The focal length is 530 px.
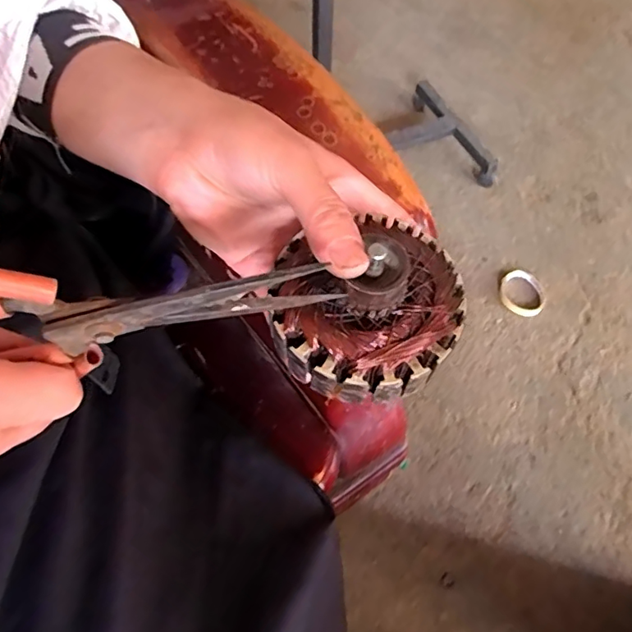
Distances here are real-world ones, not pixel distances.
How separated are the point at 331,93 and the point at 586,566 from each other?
69.5 cm

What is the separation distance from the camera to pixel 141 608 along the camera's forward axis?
30.2 centimetres

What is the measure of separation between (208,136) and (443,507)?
660 millimetres

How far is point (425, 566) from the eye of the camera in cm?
71.1

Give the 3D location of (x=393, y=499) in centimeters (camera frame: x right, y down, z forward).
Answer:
(10.9, 25.9, 75.3)

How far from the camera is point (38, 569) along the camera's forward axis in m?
0.275

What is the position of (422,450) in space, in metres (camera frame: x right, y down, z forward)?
(0.160, 0.202, 0.803)

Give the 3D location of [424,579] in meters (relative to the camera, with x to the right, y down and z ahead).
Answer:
(0.143, 0.347, 0.703)

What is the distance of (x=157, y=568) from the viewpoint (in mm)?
329

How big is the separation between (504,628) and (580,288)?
22.68 inches

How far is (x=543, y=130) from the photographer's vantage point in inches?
46.38

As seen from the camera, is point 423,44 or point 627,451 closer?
point 627,451

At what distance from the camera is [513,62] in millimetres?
1352

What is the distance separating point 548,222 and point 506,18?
0.800 m

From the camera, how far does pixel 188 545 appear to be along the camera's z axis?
357 mm

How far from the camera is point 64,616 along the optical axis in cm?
26.3

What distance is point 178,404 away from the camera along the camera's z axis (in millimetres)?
471

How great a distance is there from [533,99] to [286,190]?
121.9 centimetres

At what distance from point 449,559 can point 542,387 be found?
316 mm

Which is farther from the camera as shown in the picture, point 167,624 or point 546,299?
point 546,299

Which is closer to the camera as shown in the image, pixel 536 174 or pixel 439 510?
pixel 439 510

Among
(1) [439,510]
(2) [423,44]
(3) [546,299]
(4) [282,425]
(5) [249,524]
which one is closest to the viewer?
(5) [249,524]

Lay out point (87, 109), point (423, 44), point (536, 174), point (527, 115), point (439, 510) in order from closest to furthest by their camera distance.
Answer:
point (87, 109), point (439, 510), point (536, 174), point (527, 115), point (423, 44)
